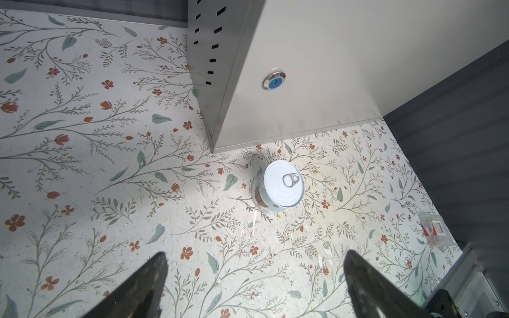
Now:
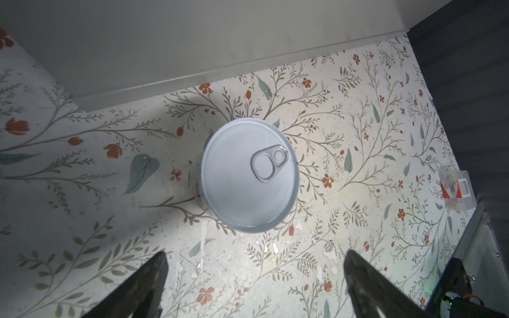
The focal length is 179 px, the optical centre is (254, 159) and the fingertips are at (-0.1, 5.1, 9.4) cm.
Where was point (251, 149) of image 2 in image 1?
[283, 173]
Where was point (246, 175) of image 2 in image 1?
[280, 183]
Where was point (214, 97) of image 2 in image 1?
[262, 151]
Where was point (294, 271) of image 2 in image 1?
[303, 253]
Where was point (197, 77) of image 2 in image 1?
[255, 142]
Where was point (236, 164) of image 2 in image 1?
[276, 178]
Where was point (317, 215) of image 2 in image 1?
[318, 224]
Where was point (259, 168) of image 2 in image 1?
[286, 181]
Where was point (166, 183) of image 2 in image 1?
[239, 189]
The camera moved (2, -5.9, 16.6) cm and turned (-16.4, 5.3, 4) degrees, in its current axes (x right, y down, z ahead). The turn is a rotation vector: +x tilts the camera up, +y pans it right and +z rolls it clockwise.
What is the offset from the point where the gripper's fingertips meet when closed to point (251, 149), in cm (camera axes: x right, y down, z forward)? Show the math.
In image 1: (283, 173)
Lens distortion: small, but non-square pixels can throw off triangulation
Estimated depth ≈ 12.8 cm
Right of the camera = (x - centre x) * depth / focal length = (251 - 254) * 12.8 / 179 = -0.2 cm
Down from the camera = (y - centre y) * depth / focal length = (149 - 159) * 12.8 / 179 = -0.7 cm
Offset = (right, down, depth) - fingertips = (-0.2, -0.7, 12.8) - (-0.1, 5.1, 9.4) = (-0.1, -5.8, 3.4) cm
Between the fingers? no
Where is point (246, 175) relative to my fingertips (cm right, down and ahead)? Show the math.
In image 1: (280, 183)
Lens distortion: small
Without the rotation = (280, 183) rotated by (16.4, -5.3, -4) degrees = (263, 130)
Disparity in y = 130 - 175 = -45 px
Pixels from centre = 130 - 159 = -29 px
Depth = (focal length * move down - pixels from centre * move ahead) / disparity = (179 * (-5.9) - (-29) * 16.6) / (-45) = (-1056.1 - (-481.4)) / (-45) = -574.7 / (-45) = 12.8 cm
Right of the camera = (x - centre x) * depth / focal length = (246 - 254) * 12.8 / 179 = -0.6 cm
Down from the camera = (y - centre y) * depth / focal length = (175 - 159) * 12.8 / 179 = 1.1 cm
Offset = (right, down, depth) - fingertips = (-0.6, 1.1, 12.8) - (-0.1, 5.1, 9.4) = (-0.5, -4.0, 3.4) cm
Between the fingers? no
